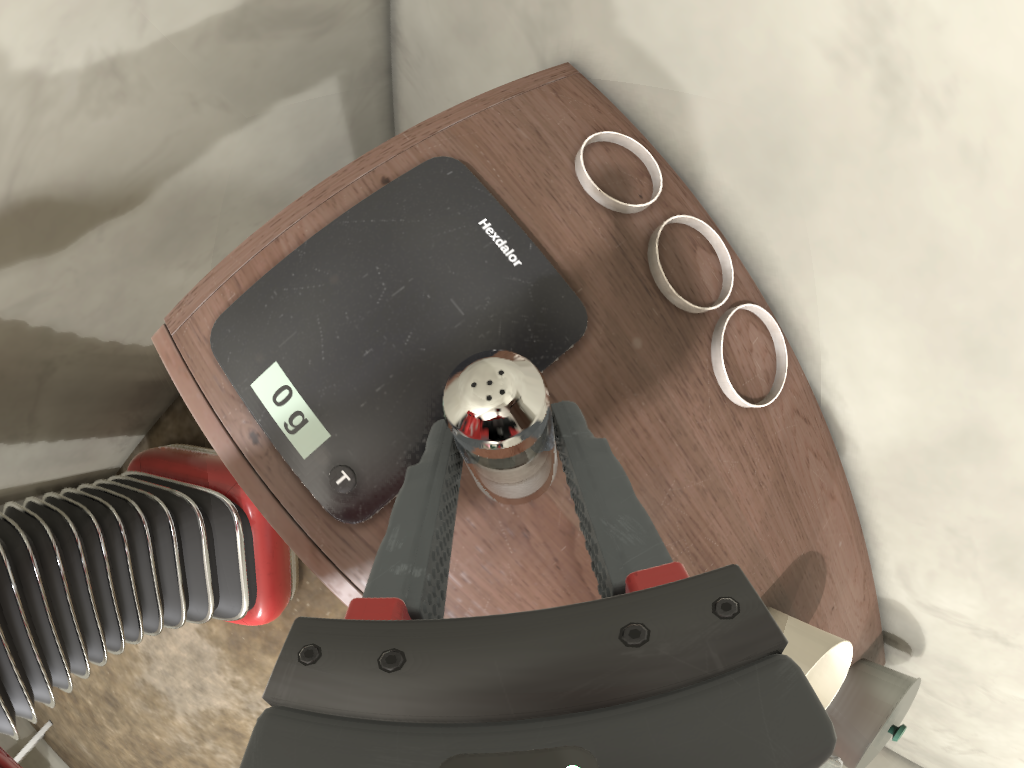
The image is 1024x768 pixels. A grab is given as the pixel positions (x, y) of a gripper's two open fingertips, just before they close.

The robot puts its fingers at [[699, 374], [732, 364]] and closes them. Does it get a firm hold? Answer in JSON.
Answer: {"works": true}

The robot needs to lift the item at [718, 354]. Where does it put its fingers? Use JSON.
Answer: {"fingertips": [[694, 371], [734, 354]]}

